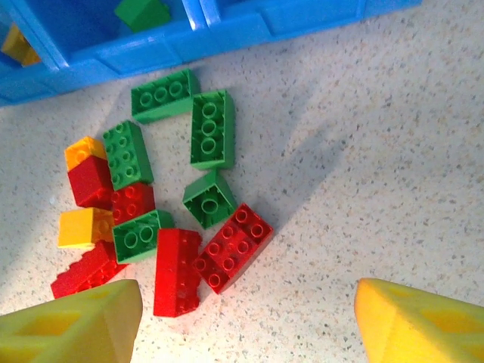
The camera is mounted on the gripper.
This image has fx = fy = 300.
Suppose the image is cut down the middle and the two halves trade places. Would the green brick at x=128, y=162 then sit in the right-hand half?
=> Yes
If a tracker's offset is estimated x minus true x (rightward positive), and it put the estimate on the green brick at x=128, y=162 when the truth was the red lego at x=244, y=234, is the offset negative or positive?
=> Negative
